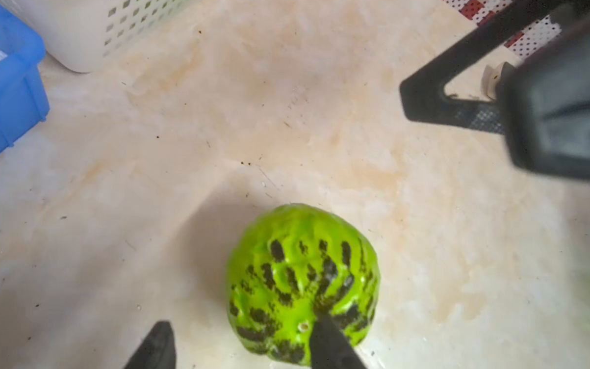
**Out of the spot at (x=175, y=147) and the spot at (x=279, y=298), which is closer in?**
the spot at (x=279, y=298)

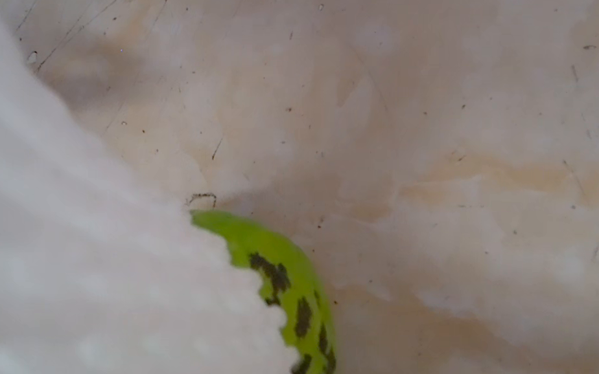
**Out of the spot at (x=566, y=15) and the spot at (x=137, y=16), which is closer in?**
the spot at (x=566, y=15)

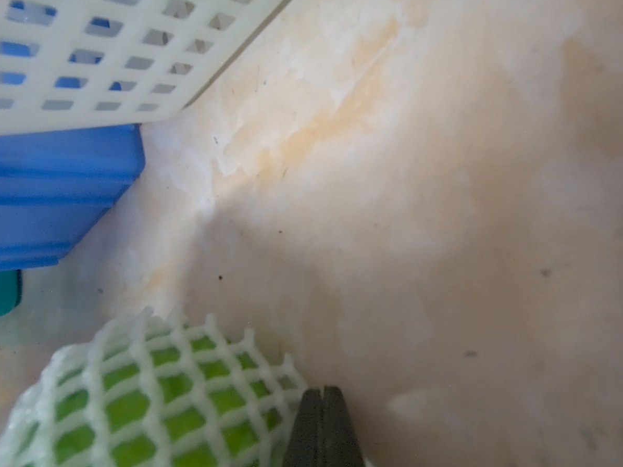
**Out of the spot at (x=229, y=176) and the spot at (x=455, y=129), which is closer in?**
the spot at (x=455, y=129)

